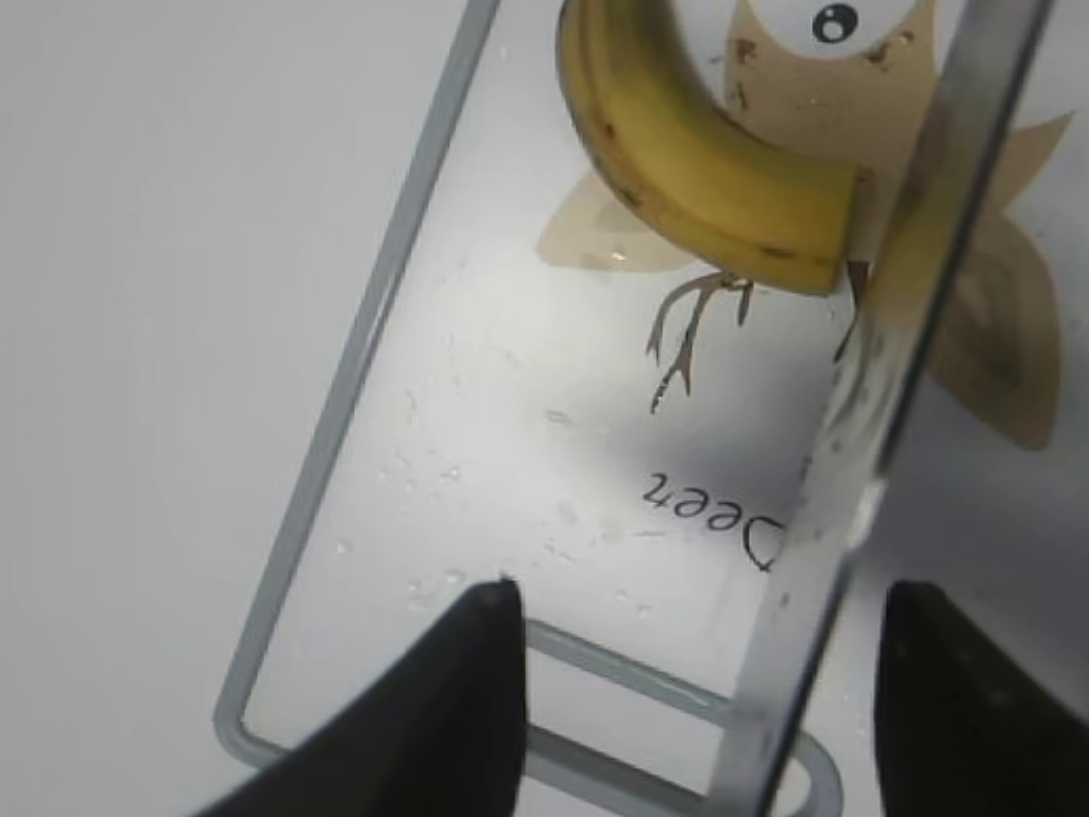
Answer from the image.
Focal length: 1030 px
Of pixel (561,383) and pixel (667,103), pixel (667,103) is higher.
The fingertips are 158 millimeters off the table.
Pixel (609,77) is 31 millimeters above the table.
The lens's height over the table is 275 millimeters.
